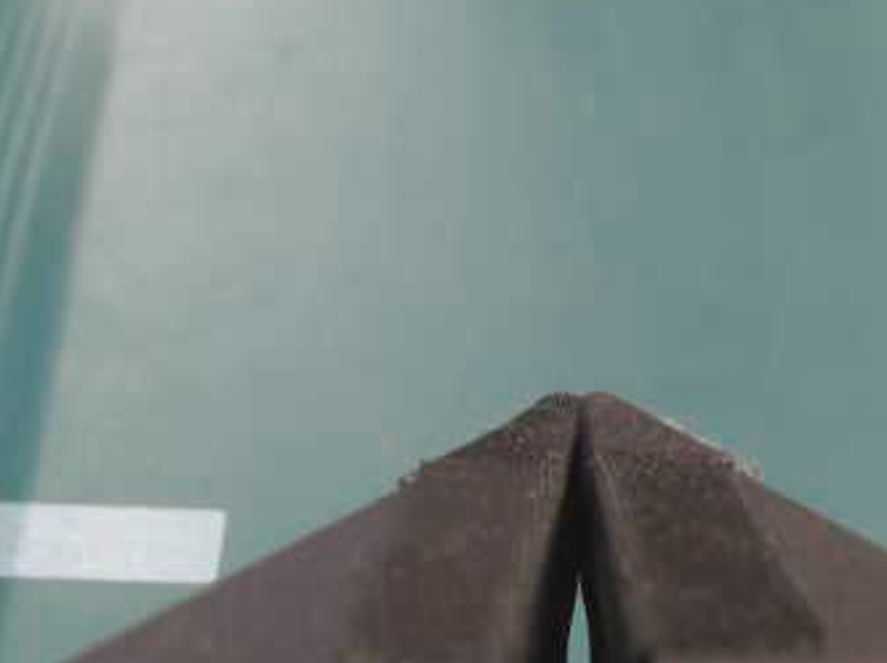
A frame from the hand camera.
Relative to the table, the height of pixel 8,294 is zero centimetres.
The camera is twenty-six centimetres above the table.
